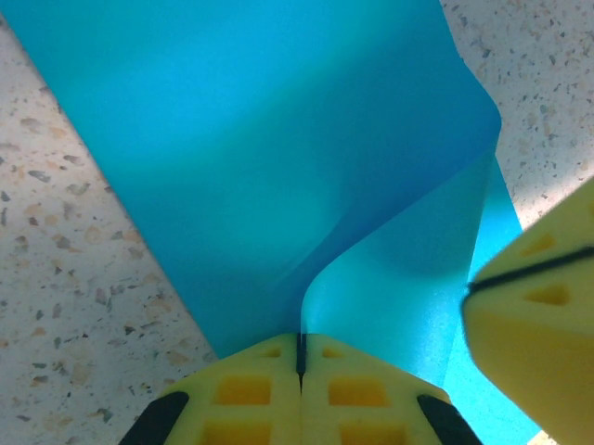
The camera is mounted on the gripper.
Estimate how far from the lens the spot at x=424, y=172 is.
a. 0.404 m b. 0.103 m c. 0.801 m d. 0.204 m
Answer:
b.
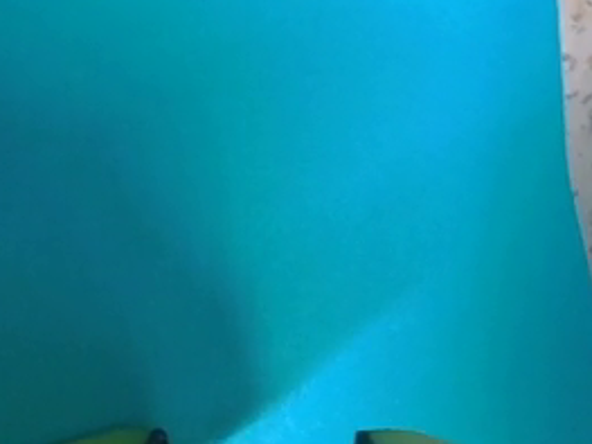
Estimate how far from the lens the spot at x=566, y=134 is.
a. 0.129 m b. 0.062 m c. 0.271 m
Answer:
a.
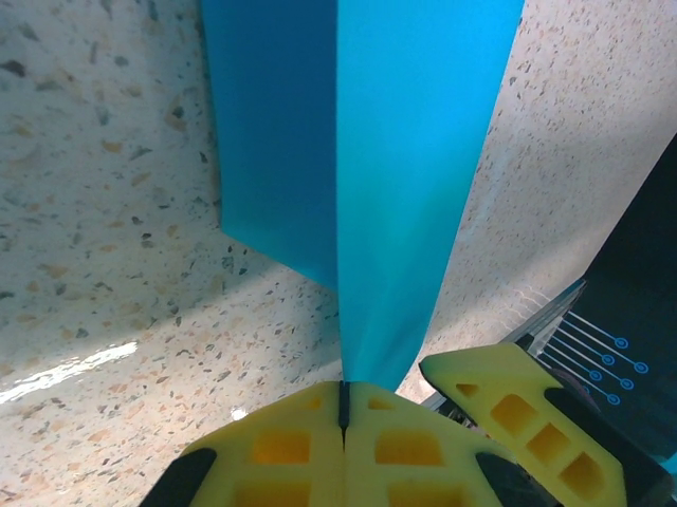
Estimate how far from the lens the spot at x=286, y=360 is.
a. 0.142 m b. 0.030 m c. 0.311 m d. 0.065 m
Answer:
a.
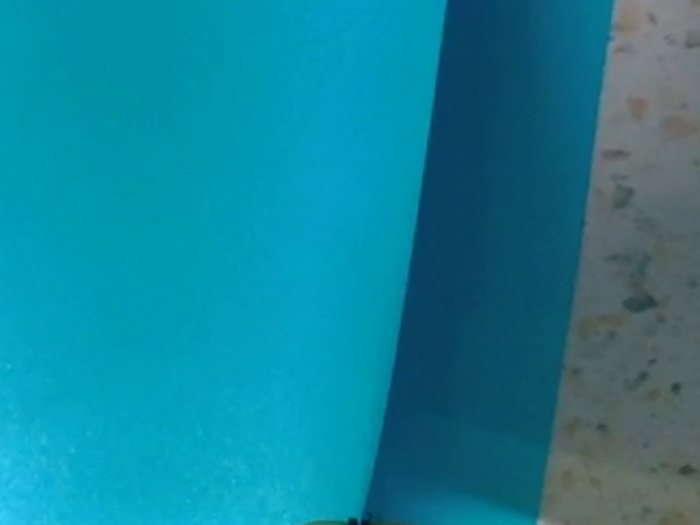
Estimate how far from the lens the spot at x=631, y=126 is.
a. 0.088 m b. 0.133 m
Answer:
a.
